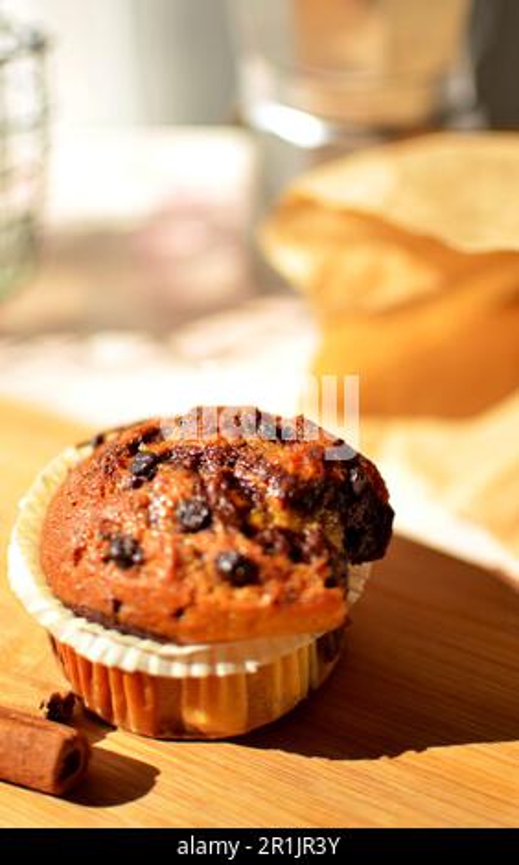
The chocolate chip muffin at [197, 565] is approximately 0.072 m in width.
